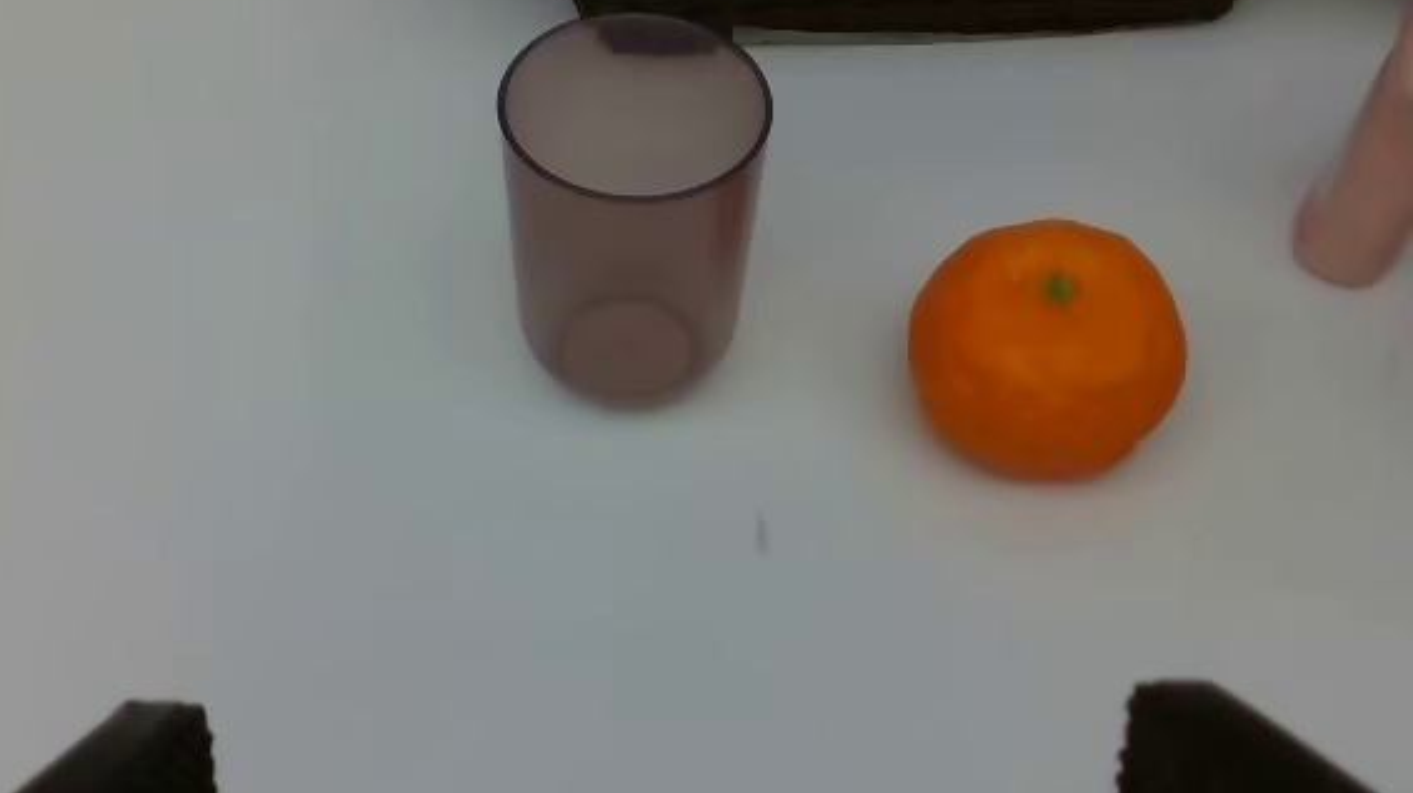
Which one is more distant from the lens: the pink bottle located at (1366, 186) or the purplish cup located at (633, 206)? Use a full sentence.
Between the pink bottle located at (1366, 186) and the purplish cup located at (633, 206), the greater distance from the camera belongs to the pink bottle.
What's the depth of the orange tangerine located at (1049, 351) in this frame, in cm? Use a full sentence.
The depth of the orange tangerine located at (1049, 351) is 40.1 cm.
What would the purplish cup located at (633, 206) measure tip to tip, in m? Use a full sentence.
In the real world, the longest dimension of the purplish cup located at (633, 206) is about 0.111 m.
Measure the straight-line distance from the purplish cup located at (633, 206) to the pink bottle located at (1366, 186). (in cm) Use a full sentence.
The purplish cup located at (633, 206) and the pink bottle located at (1366, 186) are 23.4 cm apart.
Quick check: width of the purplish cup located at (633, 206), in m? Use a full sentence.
A grasp on the purplish cup located at (633, 206) requires a jaw opening of about 0.064 m.
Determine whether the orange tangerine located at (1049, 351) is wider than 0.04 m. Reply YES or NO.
YES.
